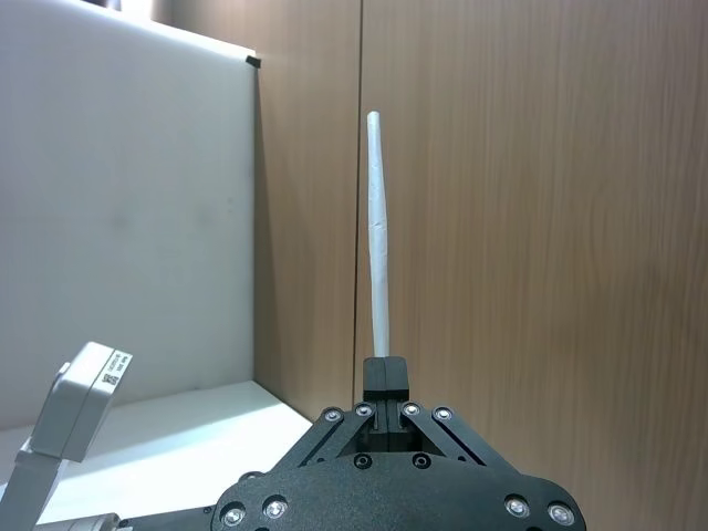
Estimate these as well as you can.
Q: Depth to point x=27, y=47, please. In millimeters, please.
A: ~633 millimetres
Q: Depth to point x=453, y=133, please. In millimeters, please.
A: ~478 millimetres
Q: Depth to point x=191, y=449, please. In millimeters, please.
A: ~644 millimetres
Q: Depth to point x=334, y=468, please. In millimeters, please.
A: ~100 millimetres
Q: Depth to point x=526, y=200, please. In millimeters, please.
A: ~412 millimetres
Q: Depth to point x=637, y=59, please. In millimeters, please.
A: ~329 millimetres
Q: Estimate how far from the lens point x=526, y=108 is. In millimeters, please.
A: ~406 millimetres
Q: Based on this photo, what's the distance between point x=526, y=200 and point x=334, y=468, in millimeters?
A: ~370 millimetres
